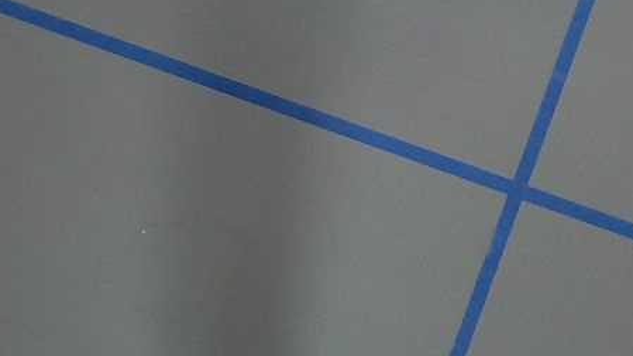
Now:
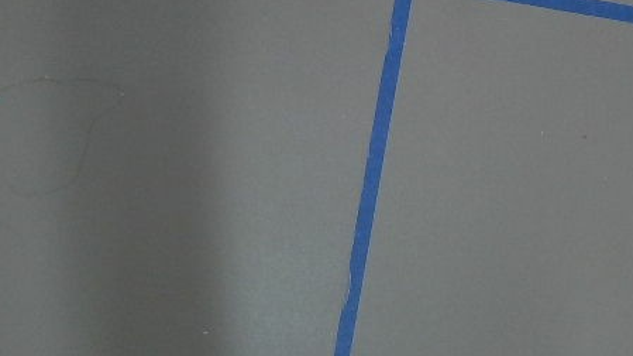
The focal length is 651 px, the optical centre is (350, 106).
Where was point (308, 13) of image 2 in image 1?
[423, 207]
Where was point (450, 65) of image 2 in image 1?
[542, 276]
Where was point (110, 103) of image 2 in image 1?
[235, 254]
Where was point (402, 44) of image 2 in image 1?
[502, 249]
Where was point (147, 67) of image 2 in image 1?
[274, 228]
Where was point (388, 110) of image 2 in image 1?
[478, 306]
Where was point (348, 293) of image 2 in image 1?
out of view
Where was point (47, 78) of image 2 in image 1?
[186, 222]
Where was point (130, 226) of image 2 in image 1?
out of view
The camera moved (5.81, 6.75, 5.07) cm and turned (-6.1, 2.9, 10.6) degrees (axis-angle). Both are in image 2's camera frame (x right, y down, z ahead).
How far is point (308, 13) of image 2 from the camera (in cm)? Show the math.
In image 1: (423, 207)
Lens distortion: small
Corrected for the turn = (423, 207) rotated by (6.1, -2.9, -10.6) degrees = (400, 125)
Parallax in y = 125 − 13 = 112 px
Pixels from centre = 125 − 106 = 19 px
Depth = (focal length × move down − pixels from centre × move ahead) / parallax = (651 × 6.75 − 19 × 5.07) / 112 = (4394.25 − 96.33) / 112 = 4297.92 / 112 = 38.4 cm
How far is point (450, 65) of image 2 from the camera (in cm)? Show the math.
In image 1: (542, 276)
Lens distortion: small
Corrected for the turn = (542, 276) rotated by (6.1, -2.9, -10.6) degrees = (524, 169)
Parallax in y = 169 − 65 = 104 px
Pixels from centre = 169 − 106 = 63 px
Depth = (focal length × move down − pixels from centre × move ahead) / parallax = (651 × 6.75 − 63 × 5.07) / 104 = (4394.25 − 319.41) / 104 = 4074.84 / 104 = 39.2 cm
